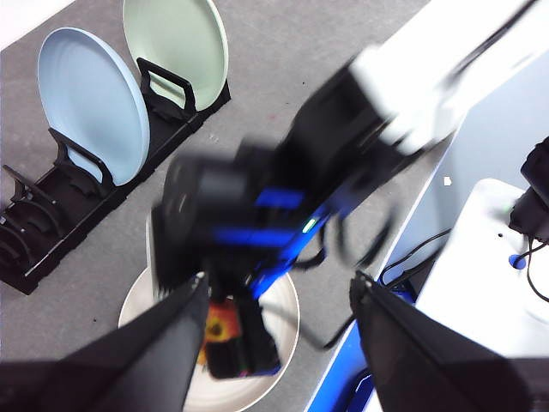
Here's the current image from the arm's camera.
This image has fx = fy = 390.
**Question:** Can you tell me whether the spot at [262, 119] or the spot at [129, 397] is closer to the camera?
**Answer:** spot at [129, 397]

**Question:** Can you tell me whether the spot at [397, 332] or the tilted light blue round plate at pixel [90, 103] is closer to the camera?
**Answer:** spot at [397, 332]

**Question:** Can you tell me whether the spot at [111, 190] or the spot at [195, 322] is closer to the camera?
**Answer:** spot at [195, 322]

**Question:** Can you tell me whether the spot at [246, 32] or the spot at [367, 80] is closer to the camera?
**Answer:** spot at [367, 80]

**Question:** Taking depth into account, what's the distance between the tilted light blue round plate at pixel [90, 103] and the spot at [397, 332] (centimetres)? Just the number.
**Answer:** 53.5

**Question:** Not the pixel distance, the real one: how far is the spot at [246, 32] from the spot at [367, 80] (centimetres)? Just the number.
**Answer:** 60.8

